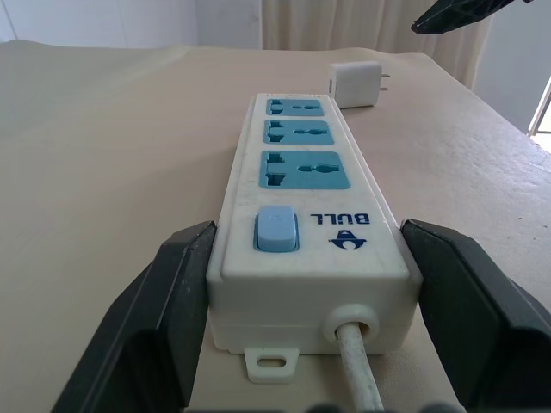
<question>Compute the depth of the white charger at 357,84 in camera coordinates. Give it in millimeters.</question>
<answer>About 303 millimeters</answer>
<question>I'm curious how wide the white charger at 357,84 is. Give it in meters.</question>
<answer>About 0.047 meters</answer>
